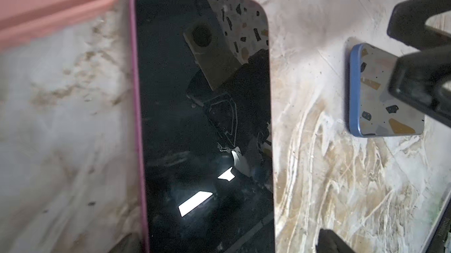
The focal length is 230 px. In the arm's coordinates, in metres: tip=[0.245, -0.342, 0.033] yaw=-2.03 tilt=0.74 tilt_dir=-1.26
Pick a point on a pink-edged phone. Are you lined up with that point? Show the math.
Pink-edged phone: pixel (204, 123)
Spot straight below the gripper: (206, 230)
Error right in the image ≈ -0.002 m
Error up in the image ≈ 0.049 m
Image right, in the arm's axes = (cos(yaw), sin(yaw)) = (cos(-2.03), sin(-2.03)) = (-0.443, -0.896)
Image up, in the arm's axes = (-sin(yaw), cos(yaw)) = (0.896, -0.443)
Move = error right · image right + error up · image up = -0.002 · (-0.443, -0.896) + 0.049 · (0.896, -0.443) = (0.045, -0.020) m
New position = tip + move = (0.245, -0.342) + (0.045, -0.020) = (0.290, -0.362) m
Length of the move = √(0.045² + (-0.020)²) = 0.049 m
Lined up (within 0.02 m)? 0.049 ≥ 0.02, so no
